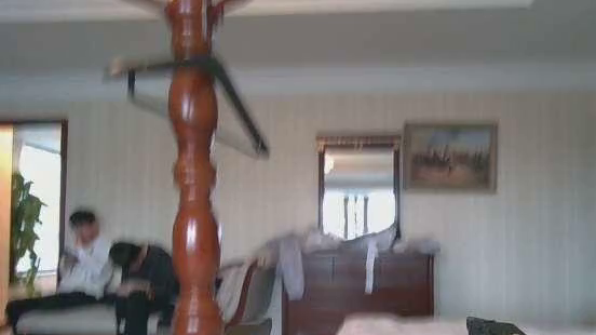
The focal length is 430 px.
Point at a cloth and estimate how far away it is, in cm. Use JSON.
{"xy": [90, 276], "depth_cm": 364.2}
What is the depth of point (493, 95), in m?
3.73
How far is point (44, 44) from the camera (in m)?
3.32
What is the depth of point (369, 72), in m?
3.79
